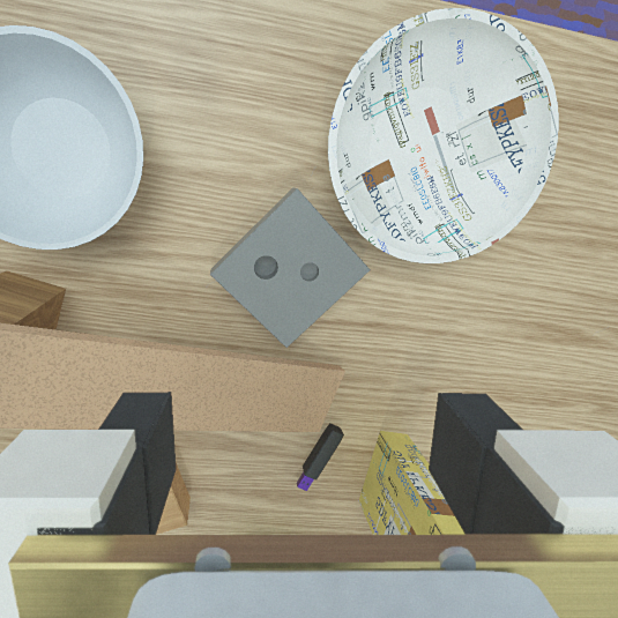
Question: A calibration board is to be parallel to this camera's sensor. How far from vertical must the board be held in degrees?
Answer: 71

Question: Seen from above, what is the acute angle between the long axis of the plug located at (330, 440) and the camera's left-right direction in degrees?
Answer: 60

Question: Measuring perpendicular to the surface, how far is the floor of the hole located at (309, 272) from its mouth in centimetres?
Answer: 0.6

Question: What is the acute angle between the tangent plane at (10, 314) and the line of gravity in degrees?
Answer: 0

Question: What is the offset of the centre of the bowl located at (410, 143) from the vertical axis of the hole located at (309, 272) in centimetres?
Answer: 9.8

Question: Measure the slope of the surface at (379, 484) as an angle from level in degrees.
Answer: 90

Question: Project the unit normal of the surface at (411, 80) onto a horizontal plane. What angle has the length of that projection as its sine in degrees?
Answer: 30

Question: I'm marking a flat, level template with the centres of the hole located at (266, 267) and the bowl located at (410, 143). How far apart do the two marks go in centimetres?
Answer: 11.6

